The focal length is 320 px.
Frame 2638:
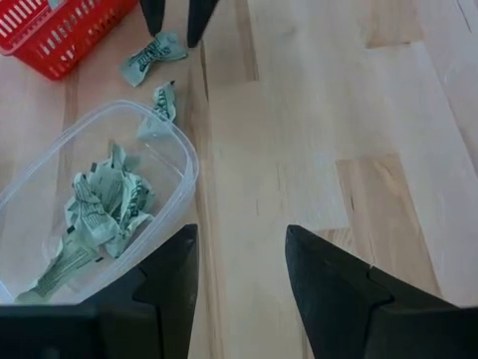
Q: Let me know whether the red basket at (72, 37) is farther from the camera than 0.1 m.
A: Yes
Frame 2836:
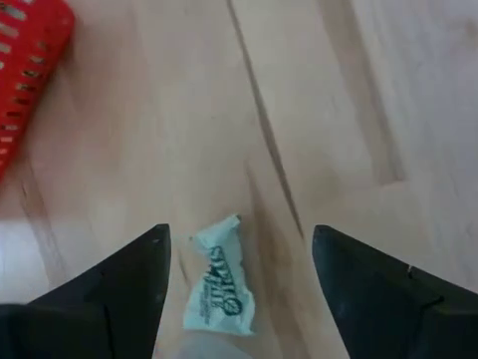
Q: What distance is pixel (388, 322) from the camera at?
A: 0.071 m
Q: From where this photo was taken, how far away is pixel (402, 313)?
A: 0.066 m
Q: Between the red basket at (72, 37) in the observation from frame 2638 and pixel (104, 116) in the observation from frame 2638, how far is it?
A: 0.075 m
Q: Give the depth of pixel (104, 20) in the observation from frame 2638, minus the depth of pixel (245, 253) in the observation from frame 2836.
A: 0.150 m
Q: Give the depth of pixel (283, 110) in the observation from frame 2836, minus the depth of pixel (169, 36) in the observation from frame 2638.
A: -0.137 m
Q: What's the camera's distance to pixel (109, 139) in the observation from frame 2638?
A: 0.262 m
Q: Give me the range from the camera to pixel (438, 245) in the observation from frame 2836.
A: 0.127 m
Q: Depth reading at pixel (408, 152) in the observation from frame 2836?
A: 0.128 m
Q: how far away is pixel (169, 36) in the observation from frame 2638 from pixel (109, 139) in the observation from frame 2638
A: 0.102 m
